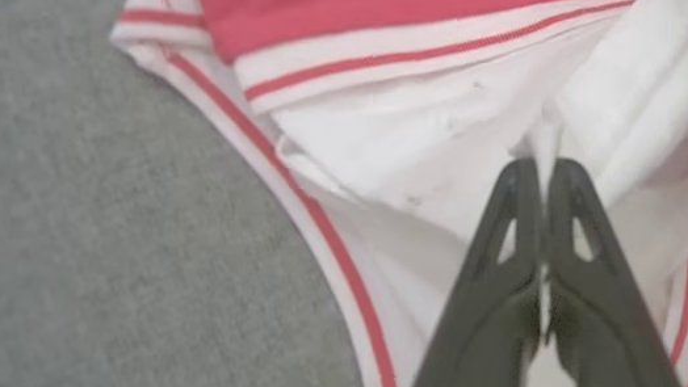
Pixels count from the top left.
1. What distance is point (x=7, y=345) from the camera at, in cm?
Roughly 16.5cm from the viewpoint.
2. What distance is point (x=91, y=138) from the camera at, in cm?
Roughly 18.2cm from the viewpoint.
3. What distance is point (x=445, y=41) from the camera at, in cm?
Roughly 18.6cm from the viewpoint.
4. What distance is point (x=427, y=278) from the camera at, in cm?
Roughly 17.1cm from the viewpoint.
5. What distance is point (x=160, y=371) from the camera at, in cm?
Roughly 16.8cm from the viewpoint.
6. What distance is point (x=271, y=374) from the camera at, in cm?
Roughly 17.1cm from the viewpoint.
